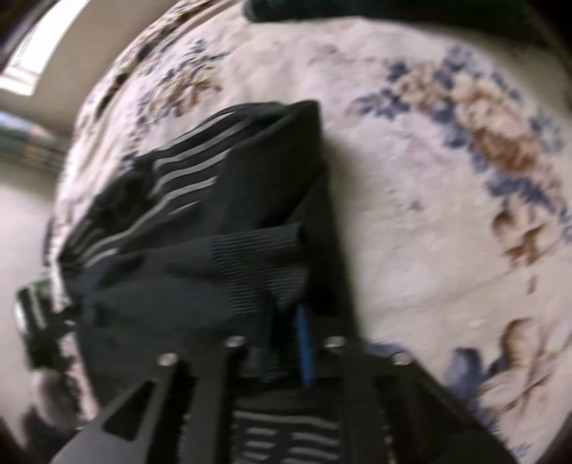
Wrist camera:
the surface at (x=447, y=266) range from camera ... 121 mm
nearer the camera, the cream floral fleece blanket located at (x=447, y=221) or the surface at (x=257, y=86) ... the cream floral fleece blanket located at (x=447, y=221)
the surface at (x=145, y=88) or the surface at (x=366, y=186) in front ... the surface at (x=366, y=186)
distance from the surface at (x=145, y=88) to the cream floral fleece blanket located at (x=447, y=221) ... 552 mm
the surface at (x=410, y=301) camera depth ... 129 mm
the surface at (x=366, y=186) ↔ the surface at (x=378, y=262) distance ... 55 mm
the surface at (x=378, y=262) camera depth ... 140 mm
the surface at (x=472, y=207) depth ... 116 mm
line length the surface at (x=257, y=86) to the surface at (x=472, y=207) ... 238 mm
